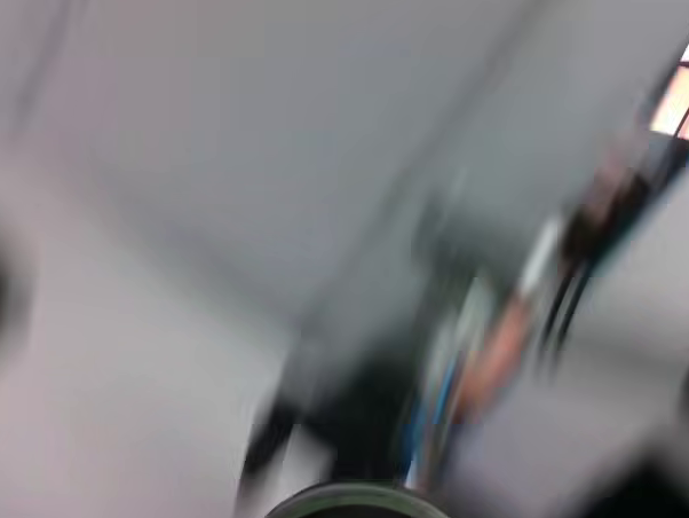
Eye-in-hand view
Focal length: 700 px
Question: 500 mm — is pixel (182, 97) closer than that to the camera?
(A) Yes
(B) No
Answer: (B)

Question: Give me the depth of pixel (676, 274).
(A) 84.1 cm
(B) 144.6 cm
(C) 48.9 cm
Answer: (A)

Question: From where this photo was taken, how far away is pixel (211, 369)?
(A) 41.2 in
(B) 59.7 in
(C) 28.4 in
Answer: (C)

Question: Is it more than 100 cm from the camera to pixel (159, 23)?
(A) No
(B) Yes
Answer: (A)

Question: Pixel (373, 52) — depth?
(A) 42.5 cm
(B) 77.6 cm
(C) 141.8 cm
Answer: (B)

